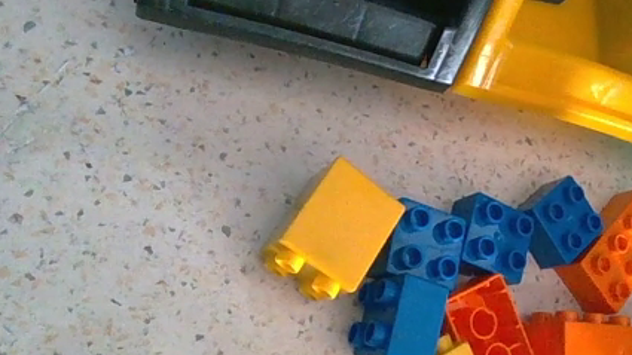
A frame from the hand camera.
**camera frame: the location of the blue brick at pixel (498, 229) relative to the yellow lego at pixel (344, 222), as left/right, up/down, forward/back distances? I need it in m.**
right: 0.062 m, down: 0.003 m, forward: 0.046 m

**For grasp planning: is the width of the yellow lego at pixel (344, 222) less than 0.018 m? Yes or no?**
no

